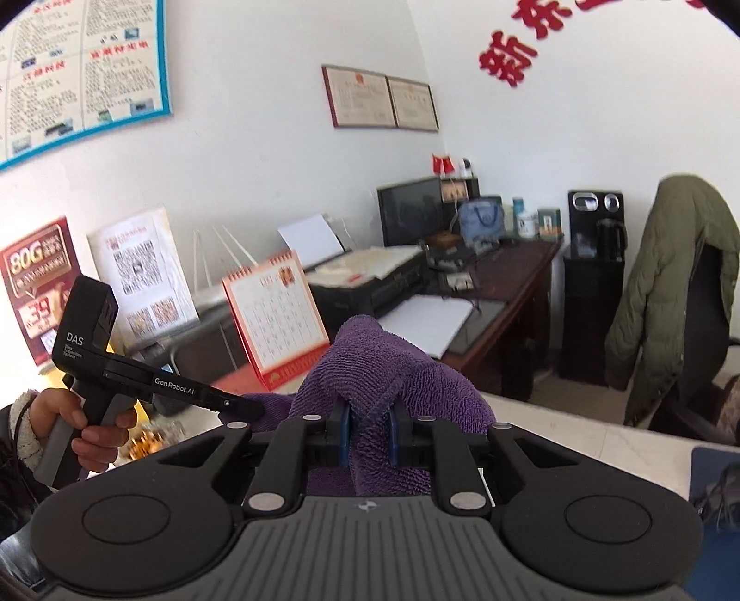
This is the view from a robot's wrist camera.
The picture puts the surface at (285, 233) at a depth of 111.9cm.
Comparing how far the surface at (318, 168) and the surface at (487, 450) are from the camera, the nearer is the surface at (487, 450).
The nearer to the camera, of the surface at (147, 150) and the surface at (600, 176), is the surface at (147, 150).
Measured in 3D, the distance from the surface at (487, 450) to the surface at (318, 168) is 134.3cm.
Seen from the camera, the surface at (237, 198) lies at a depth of 104.5cm.
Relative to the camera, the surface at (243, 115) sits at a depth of 100.6cm.
